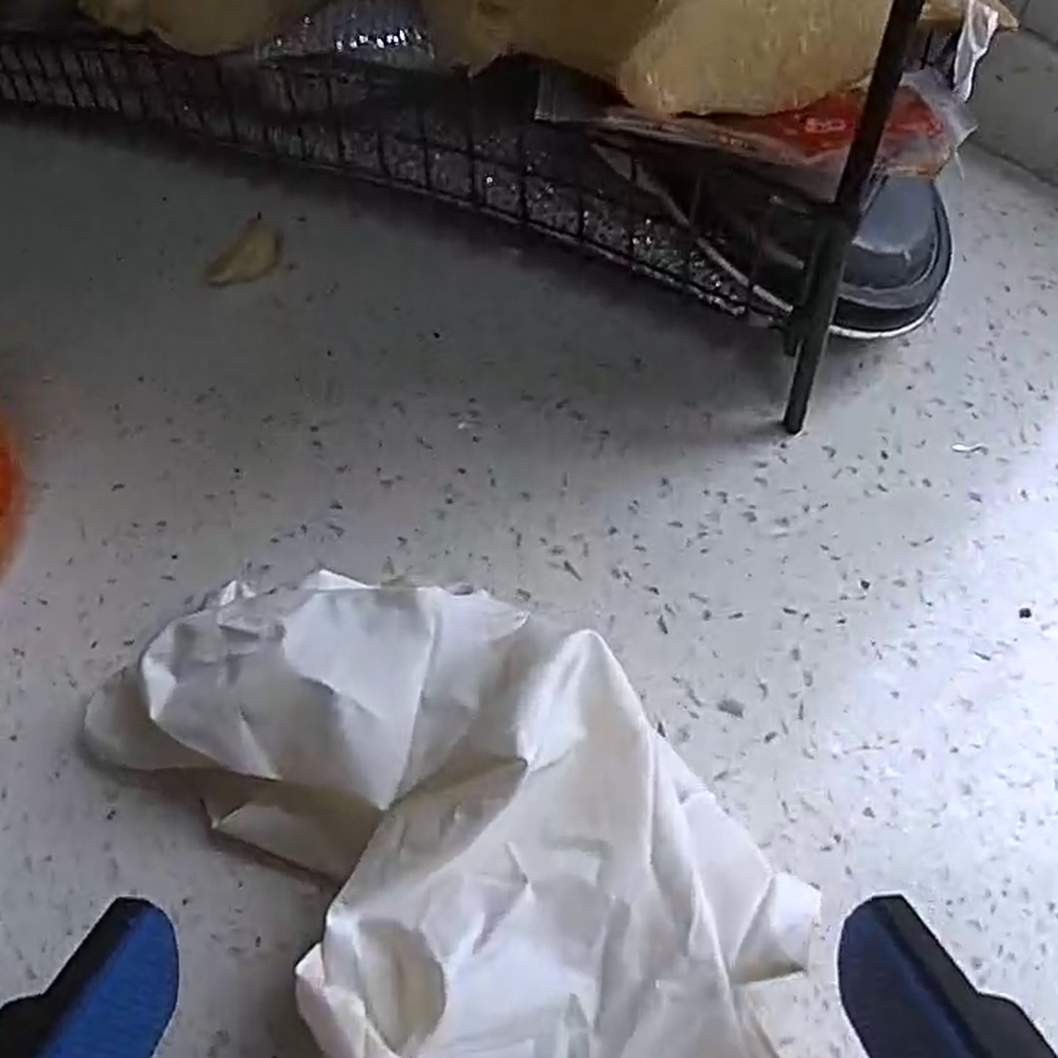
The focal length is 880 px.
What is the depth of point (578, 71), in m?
0.140
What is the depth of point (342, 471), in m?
0.176
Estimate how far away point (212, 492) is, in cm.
17.6
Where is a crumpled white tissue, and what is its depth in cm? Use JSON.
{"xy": [503, 920], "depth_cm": 11.3}
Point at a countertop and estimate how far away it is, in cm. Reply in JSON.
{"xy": [503, 429], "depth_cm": 17.8}
